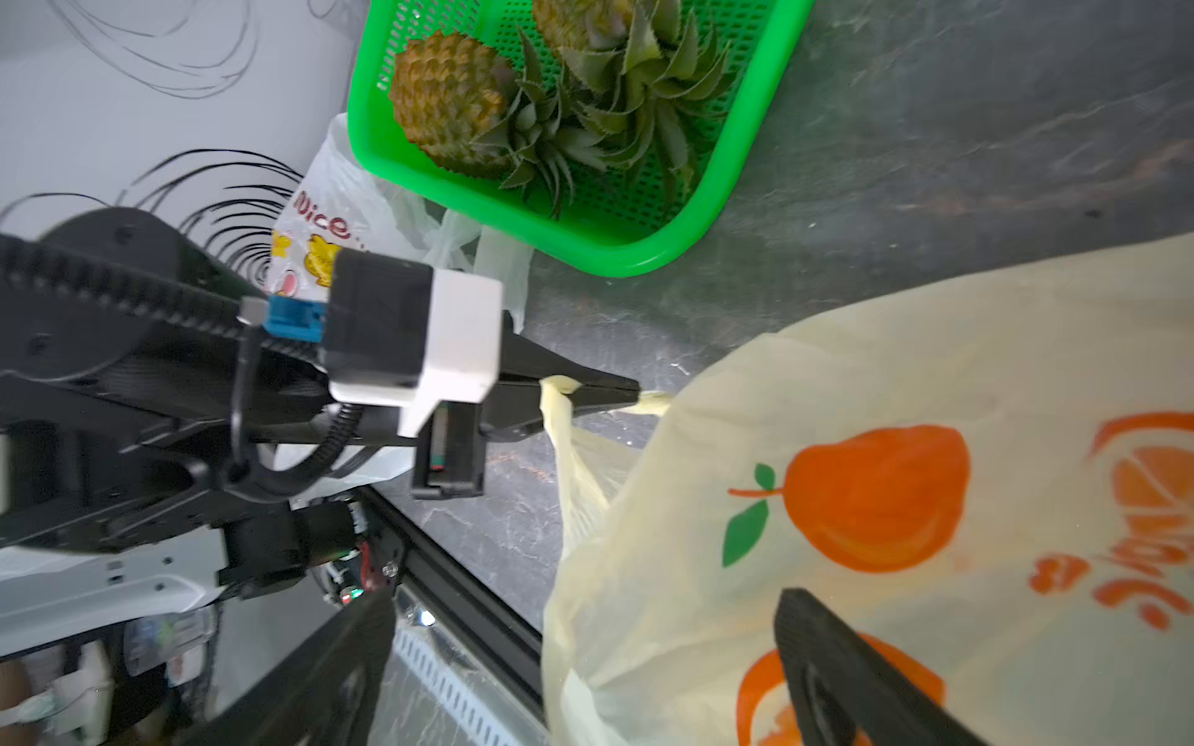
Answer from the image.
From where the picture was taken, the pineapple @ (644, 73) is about 25.2 centimetres away.
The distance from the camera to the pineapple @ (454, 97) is 31.5 centimetres.
